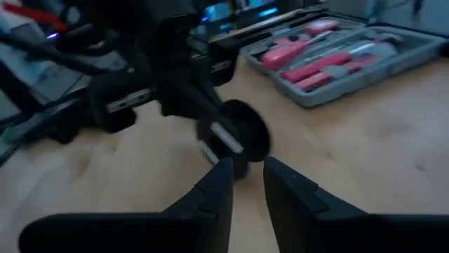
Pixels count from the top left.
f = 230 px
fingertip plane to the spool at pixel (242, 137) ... 8.7 centimeters
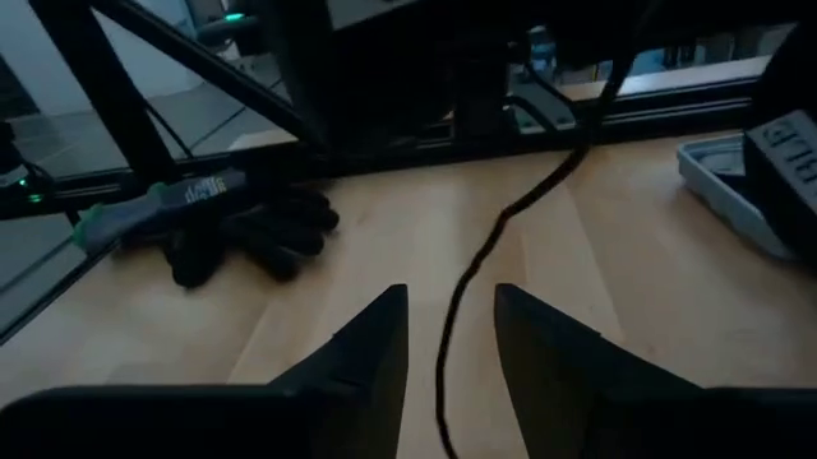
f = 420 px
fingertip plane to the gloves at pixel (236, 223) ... 22.3 centimeters
